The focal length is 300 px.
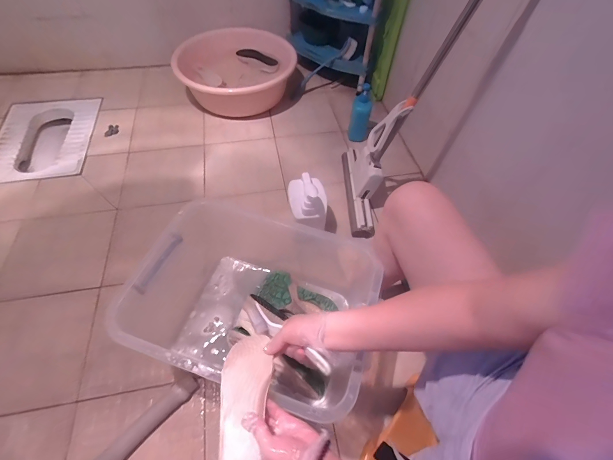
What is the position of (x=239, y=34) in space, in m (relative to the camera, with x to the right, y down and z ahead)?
(-0.307, -0.904, 1.369)

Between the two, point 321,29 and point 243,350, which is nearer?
point 243,350

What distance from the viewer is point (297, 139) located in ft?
4.117

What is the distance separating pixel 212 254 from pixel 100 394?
0.434m

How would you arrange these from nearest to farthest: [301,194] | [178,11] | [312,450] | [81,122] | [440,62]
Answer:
[312,450] < [301,194] < [440,62] < [81,122] < [178,11]

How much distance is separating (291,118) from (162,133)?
0.543 m

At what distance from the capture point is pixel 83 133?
1246mm

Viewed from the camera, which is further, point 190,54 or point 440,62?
point 190,54

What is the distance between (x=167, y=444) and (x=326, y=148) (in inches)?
42.97

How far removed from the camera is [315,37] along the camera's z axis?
4.717ft

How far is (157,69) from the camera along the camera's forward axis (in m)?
1.436

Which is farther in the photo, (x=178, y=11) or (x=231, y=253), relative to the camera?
(x=178, y=11)

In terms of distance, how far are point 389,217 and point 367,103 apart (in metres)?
0.772

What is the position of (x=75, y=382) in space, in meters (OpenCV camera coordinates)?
(-0.581, 0.383, 0.750)

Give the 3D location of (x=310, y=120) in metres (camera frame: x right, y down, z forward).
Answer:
(0.018, -0.480, 1.308)

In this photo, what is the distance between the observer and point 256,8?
1.404 metres

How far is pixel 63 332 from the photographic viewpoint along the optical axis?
819 mm

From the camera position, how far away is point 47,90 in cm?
136.8

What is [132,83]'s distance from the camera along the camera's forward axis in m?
1.403

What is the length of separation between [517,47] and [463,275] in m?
0.604

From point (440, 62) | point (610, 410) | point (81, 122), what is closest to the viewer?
point (610, 410)

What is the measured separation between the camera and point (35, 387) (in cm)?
74.6

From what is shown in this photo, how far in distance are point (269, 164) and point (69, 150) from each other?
801 mm
